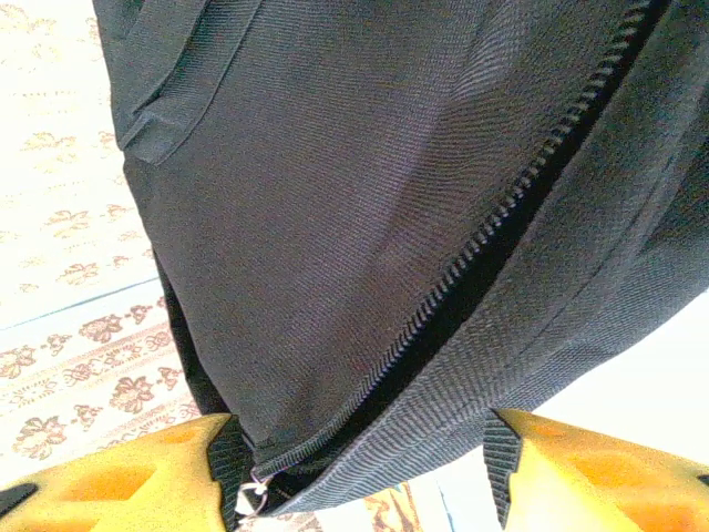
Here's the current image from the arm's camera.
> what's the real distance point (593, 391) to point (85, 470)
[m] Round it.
0.25 metres
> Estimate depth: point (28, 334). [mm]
716 millimetres
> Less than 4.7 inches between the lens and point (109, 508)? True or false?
True
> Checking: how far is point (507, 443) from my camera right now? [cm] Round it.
8 centimetres
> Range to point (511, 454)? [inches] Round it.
3 inches
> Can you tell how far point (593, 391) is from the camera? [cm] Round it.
24 centimetres
